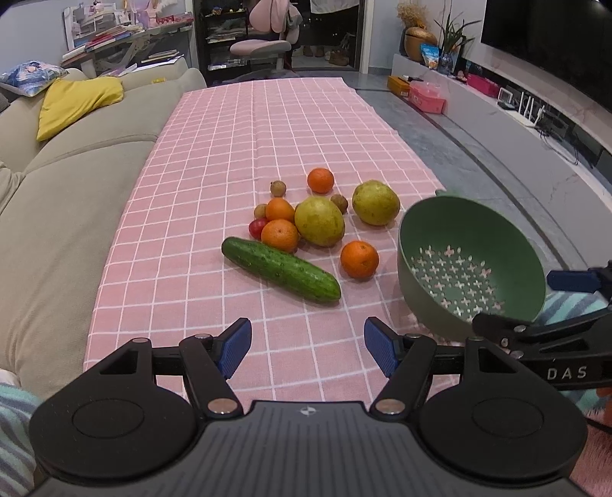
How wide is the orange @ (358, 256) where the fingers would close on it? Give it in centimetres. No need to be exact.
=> Approximately 5 centimetres.
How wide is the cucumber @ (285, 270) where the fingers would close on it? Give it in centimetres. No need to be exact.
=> Approximately 4 centimetres.
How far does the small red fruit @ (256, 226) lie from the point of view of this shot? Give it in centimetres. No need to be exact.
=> Somewhere near 38 centimetres.
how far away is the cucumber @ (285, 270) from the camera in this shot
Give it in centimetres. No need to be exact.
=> The camera is 31 centimetres from the cucumber @ (285, 270).
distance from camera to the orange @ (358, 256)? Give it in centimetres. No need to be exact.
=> 33 centimetres.
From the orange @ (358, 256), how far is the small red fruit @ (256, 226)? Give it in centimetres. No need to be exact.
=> Looks like 14 centimetres.
